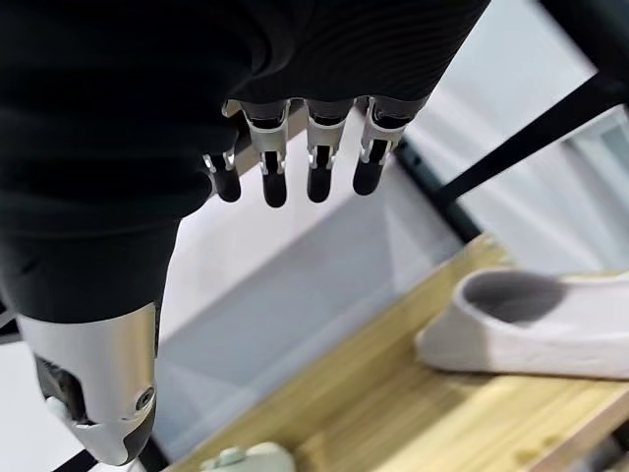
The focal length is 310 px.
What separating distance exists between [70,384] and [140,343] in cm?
1.6

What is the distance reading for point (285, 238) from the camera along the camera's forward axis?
539mm

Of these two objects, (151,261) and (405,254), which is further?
(405,254)

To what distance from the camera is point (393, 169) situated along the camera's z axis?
0.547 m

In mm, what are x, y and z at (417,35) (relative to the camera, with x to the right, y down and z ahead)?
(25, -46, 66)

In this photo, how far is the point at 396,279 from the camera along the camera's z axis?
1.716 feet

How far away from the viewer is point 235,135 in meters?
0.063

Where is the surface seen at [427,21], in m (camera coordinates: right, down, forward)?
(0.026, -0.046, 0.063)

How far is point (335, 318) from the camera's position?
51.9cm

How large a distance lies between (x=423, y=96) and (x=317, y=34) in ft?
0.140

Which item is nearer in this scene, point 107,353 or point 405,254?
point 107,353

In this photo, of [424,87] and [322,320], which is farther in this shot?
[322,320]

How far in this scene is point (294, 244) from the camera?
537mm

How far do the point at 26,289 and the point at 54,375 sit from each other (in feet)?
0.074

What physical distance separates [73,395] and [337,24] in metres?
0.097

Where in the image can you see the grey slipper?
[561, 329]

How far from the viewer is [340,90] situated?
82mm

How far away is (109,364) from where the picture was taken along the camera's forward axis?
69mm
